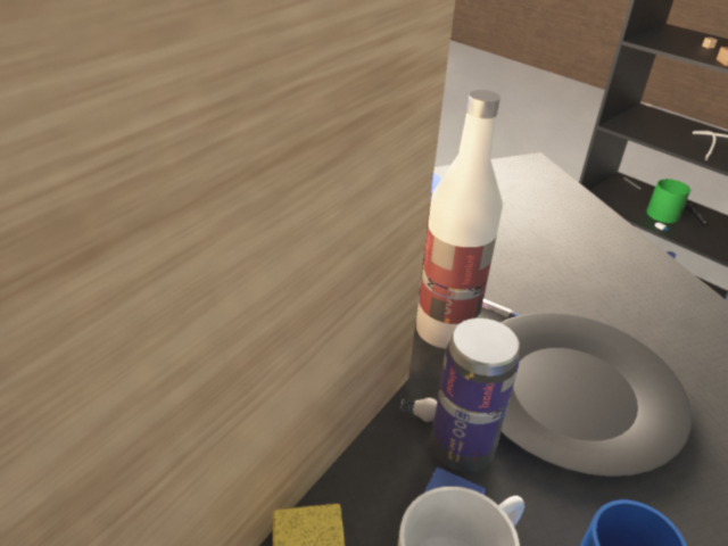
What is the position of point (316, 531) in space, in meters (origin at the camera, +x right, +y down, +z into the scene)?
(-0.040, 0.218, 0.525)

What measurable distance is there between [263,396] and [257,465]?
7.0 cm

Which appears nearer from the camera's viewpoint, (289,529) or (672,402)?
(289,529)

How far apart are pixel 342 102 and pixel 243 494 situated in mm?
305

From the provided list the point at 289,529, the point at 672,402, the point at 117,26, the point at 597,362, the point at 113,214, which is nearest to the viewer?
the point at 117,26

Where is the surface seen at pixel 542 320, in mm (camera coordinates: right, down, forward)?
(222, 59, 778)

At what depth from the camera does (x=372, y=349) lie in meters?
0.589

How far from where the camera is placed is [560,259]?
90.9 cm

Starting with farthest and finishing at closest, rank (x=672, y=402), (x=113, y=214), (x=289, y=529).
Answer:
(x=672, y=402), (x=289, y=529), (x=113, y=214)

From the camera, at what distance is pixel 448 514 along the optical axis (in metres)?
0.534

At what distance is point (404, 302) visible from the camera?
2.000 feet

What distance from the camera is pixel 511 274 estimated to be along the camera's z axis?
0.875 meters

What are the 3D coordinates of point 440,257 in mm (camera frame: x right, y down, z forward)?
(84, -17, 680)

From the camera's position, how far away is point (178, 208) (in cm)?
31.0

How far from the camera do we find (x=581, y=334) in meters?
0.765

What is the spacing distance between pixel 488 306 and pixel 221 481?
0.457 m

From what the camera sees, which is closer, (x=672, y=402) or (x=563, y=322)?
(x=672, y=402)

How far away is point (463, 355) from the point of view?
0.530 metres

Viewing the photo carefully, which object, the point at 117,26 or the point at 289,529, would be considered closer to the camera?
the point at 117,26

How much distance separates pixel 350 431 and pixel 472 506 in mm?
152

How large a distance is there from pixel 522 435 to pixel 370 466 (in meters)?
0.159

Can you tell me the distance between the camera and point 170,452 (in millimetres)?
383

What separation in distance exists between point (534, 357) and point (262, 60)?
53.4 cm
